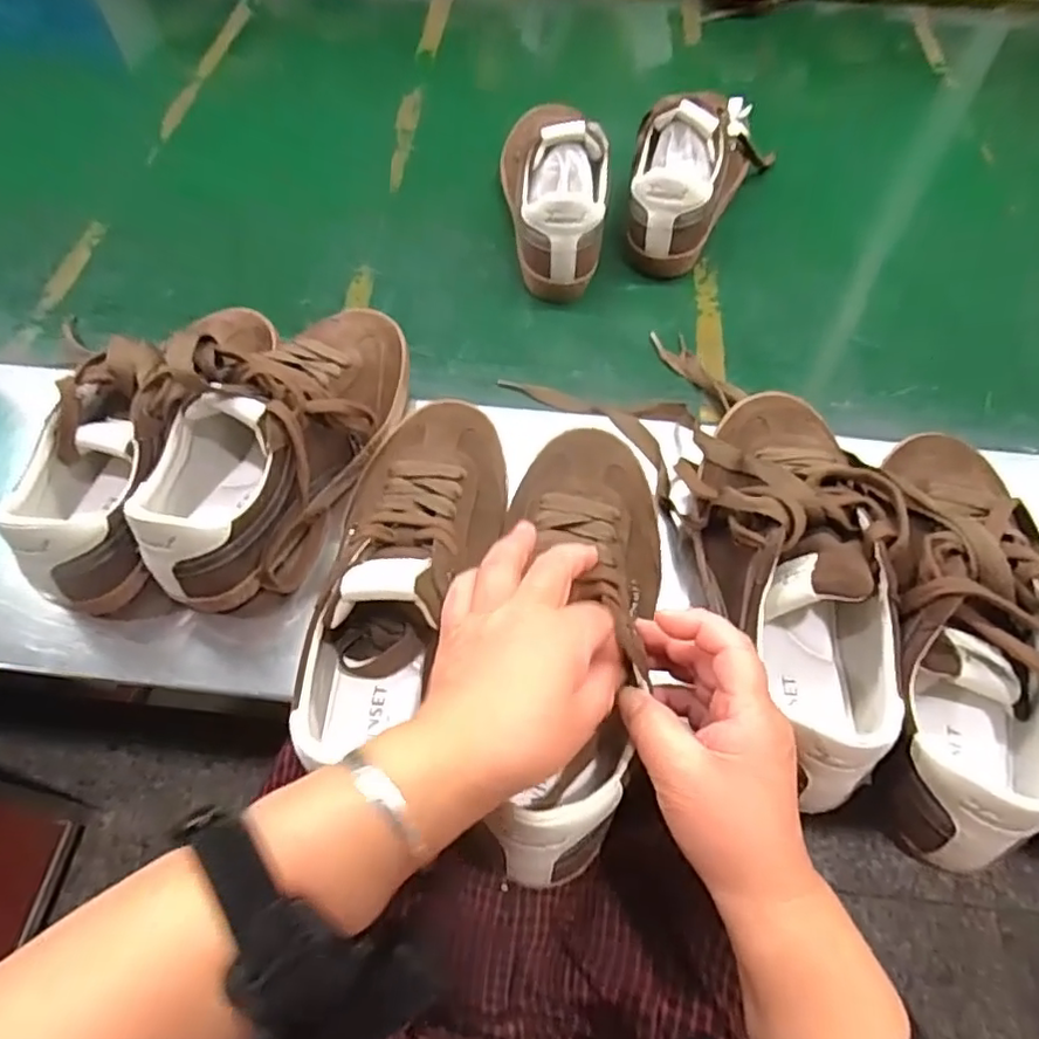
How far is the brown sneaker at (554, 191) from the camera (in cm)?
64.9
